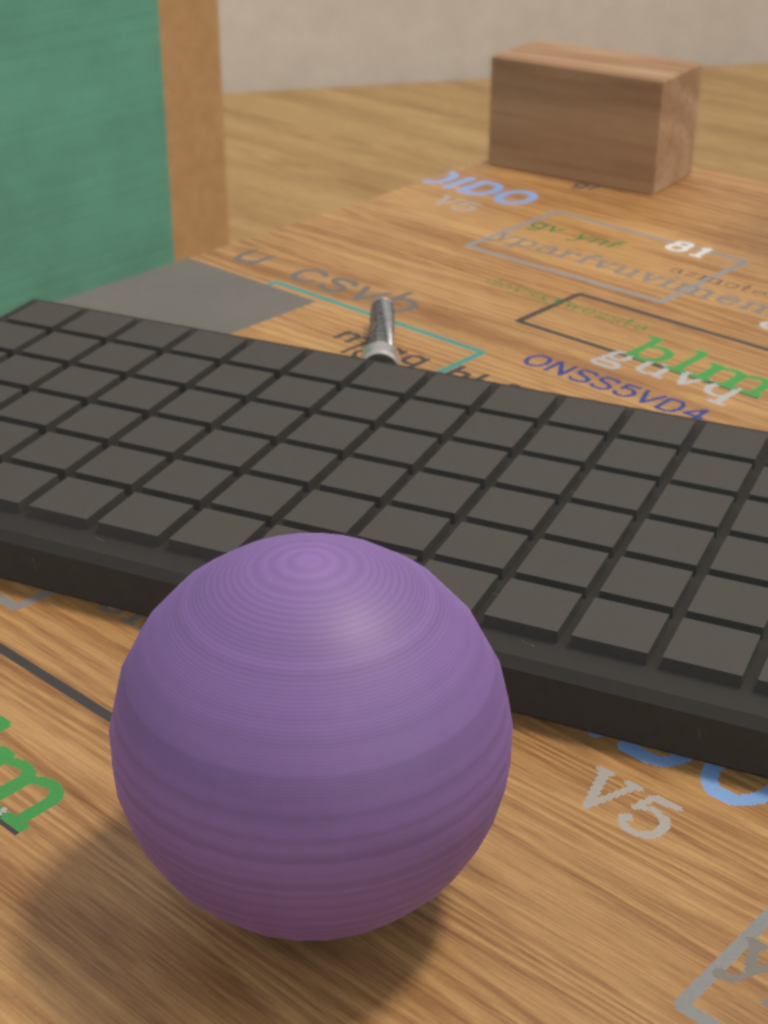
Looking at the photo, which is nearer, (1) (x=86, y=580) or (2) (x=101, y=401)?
(1) (x=86, y=580)

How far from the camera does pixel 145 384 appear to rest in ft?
1.41

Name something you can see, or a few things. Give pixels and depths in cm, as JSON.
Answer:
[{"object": "block", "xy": [594, 115], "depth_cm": 63.6}]

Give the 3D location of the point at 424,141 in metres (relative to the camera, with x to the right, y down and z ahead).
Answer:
(0.083, -0.764, 3.241)

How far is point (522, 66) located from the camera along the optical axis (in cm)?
64.6

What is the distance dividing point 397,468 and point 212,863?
0.536 feet

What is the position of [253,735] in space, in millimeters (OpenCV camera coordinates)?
(-19, 33, 230)

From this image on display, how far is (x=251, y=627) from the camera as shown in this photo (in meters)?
0.24

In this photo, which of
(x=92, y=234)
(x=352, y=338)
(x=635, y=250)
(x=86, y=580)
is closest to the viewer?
(x=86, y=580)

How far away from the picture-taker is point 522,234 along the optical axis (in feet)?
1.95

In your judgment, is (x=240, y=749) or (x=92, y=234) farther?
(x=92, y=234)

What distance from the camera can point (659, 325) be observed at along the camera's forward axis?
0.51 meters

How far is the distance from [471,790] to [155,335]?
0.25 m

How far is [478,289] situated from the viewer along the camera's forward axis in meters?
0.54

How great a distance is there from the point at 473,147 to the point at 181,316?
2.78 m

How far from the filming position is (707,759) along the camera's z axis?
307mm

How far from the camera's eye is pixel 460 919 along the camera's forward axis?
0.891 ft

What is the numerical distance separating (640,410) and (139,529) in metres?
0.14
